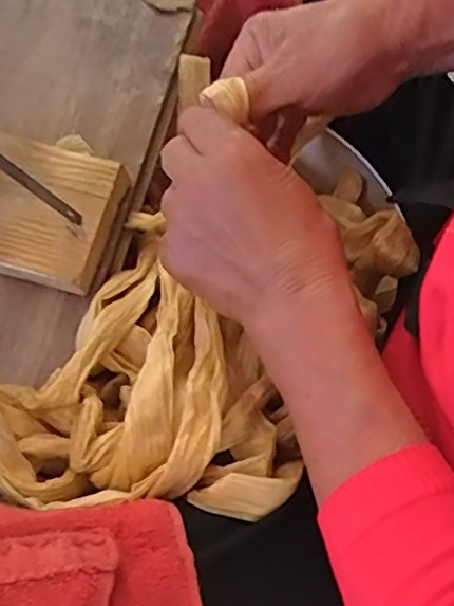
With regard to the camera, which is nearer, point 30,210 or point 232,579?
point 232,579

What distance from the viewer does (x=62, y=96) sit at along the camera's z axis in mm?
521

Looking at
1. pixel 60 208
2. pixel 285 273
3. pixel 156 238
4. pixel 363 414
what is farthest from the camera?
pixel 156 238

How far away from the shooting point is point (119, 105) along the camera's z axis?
0.516 meters

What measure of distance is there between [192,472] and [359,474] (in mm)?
97

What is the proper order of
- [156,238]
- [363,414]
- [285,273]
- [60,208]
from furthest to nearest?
1. [156,238]
2. [60,208]
3. [285,273]
4. [363,414]

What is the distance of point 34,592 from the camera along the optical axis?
0.881ft

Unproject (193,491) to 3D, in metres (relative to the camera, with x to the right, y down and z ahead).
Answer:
(-0.018, 0.100, 0.351)

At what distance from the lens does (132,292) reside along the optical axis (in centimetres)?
44.7

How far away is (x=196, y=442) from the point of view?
350 mm

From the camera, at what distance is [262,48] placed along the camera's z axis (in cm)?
40.3

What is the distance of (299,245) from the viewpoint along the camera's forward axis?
33.9cm

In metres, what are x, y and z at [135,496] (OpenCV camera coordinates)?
(-0.047, 0.100, 0.343)

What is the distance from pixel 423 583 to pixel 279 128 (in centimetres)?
31.0

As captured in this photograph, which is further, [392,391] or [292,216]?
[292,216]

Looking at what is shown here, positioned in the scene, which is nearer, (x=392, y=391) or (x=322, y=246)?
(x=392, y=391)

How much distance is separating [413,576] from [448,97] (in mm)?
319

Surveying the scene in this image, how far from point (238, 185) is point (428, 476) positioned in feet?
0.525

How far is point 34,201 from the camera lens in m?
0.459

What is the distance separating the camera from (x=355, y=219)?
515 mm

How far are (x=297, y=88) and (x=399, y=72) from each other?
0.204ft

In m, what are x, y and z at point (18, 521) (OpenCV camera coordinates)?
(-0.094, 0.099, 0.299)

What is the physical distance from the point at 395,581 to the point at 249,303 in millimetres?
149
